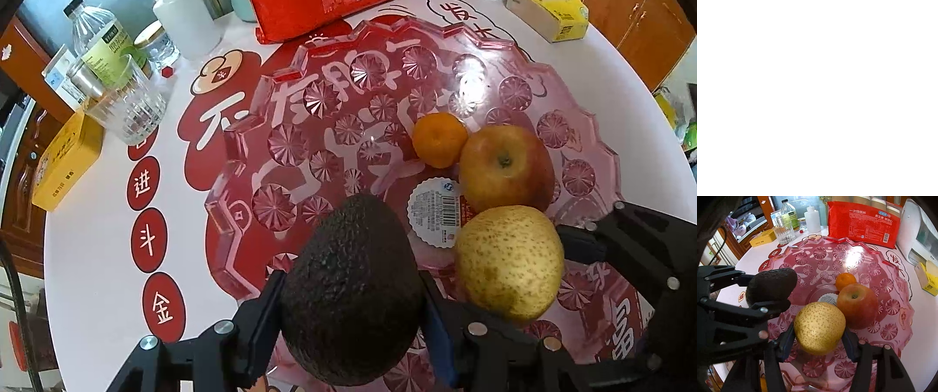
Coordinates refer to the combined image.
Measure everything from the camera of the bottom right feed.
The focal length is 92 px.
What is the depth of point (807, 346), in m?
0.084
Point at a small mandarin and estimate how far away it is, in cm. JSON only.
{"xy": [845, 280], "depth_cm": 15.7}
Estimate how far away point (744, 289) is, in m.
0.234
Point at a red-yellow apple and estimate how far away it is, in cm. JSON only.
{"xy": [858, 306], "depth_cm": 10.8}
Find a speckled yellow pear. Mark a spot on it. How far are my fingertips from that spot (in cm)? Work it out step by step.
Where the fingertips would meet: at (818, 325), depth ≈ 12.9 cm
Speckled yellow pear: at (819, 327), depth ≈ 8.1 cm
Ahead = object depth − fingertip depth = 8.1 − 12.9 = -4.8 cm
Right of the fingertips ≈ 0.0 cm
Down from the fingertips ≈ -1.2 cm
Straight-line distance = √(ahead² + right² + down²) = √((-4.8)² + 0.0² + (-1.2)²) = 4.9 cm
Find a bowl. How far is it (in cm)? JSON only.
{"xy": [892, 316], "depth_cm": 11.0}
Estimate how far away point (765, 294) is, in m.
0.096
